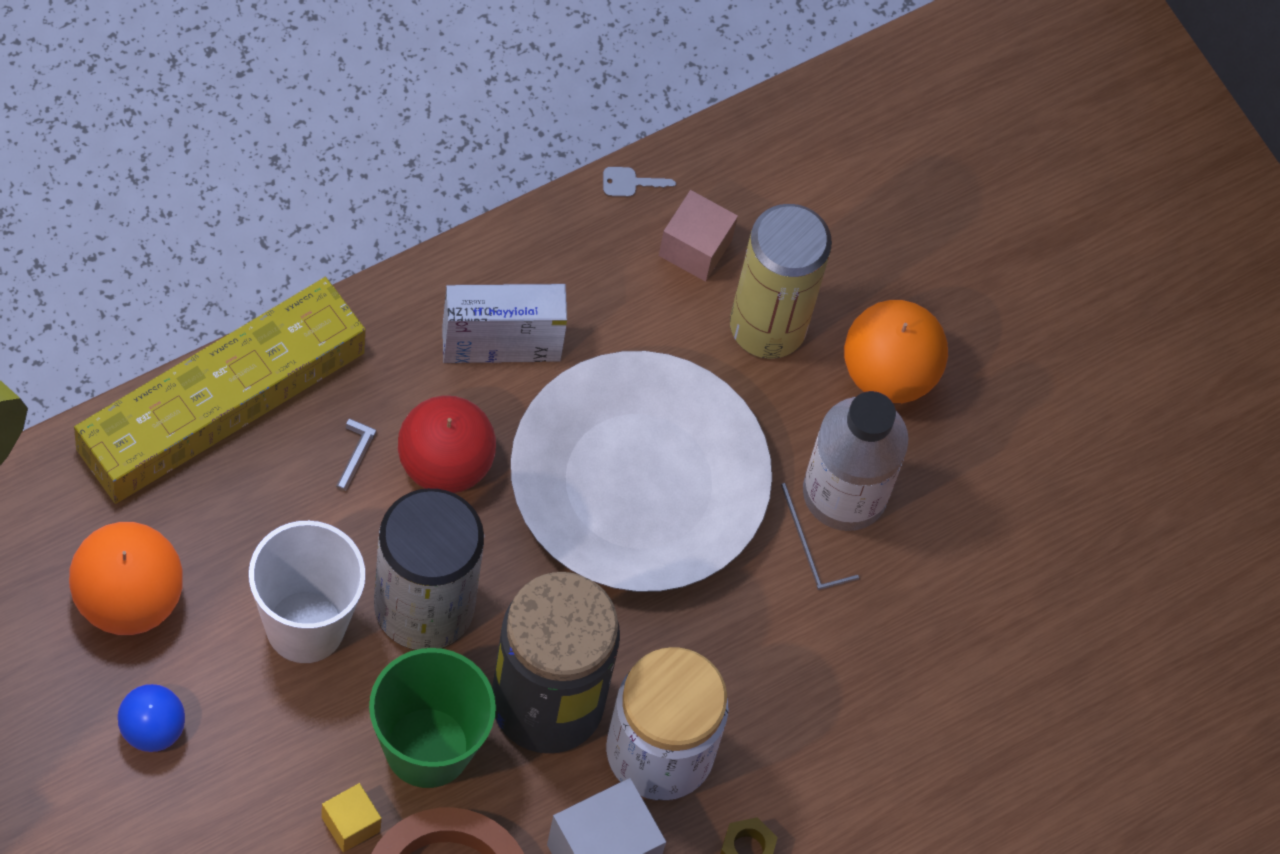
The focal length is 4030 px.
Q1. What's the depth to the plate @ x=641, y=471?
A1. 2.68 metres

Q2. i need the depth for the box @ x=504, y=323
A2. 2.65 metres

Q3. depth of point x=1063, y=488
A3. 2.71 metres

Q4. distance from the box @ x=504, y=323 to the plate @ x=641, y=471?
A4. 0.14 metres

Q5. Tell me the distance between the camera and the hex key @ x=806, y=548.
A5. 2.67 metres

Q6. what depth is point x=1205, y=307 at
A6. 2.77 metres

